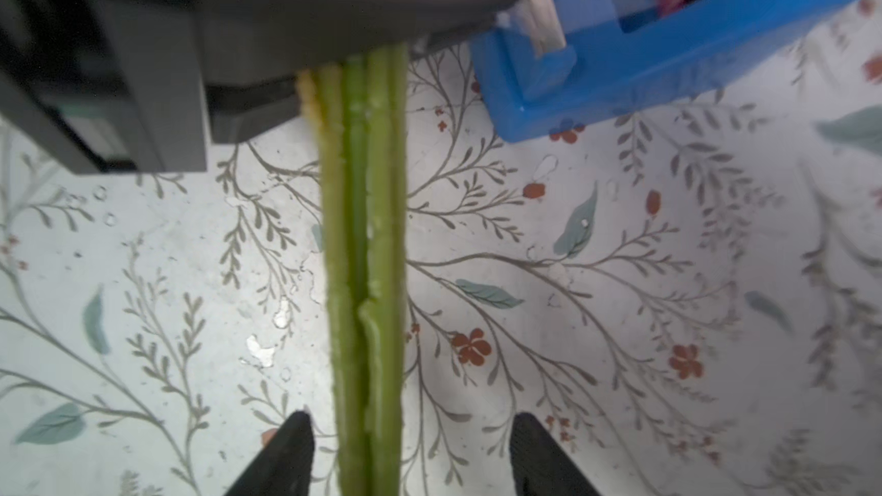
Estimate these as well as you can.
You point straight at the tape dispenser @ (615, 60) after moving 6.5 centimetres to the right and 8.6 centimetres up.
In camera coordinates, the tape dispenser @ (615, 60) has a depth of 11.0 centimetres.
